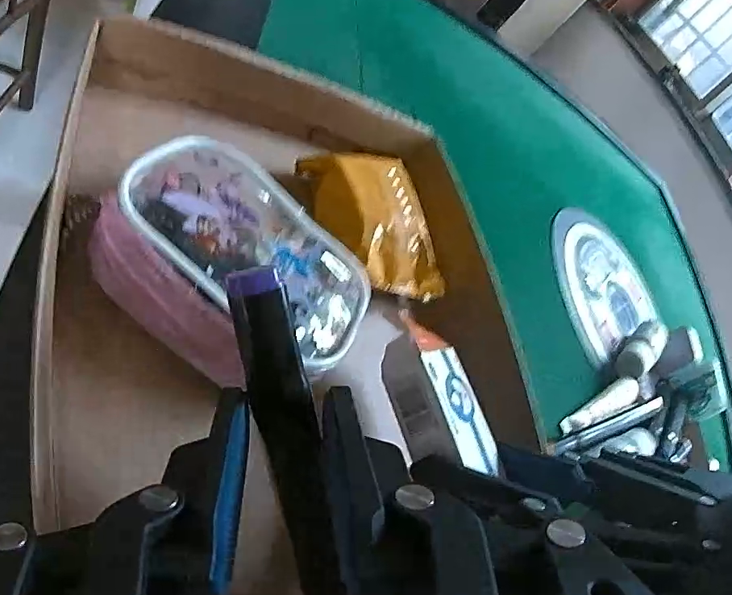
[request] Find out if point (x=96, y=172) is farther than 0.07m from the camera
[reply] Yes
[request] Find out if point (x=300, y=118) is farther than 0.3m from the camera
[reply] No
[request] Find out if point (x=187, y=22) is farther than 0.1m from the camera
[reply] Yes
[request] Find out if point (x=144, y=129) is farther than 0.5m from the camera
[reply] No
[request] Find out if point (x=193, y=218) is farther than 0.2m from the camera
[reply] No
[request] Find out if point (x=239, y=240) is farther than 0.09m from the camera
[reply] Yes
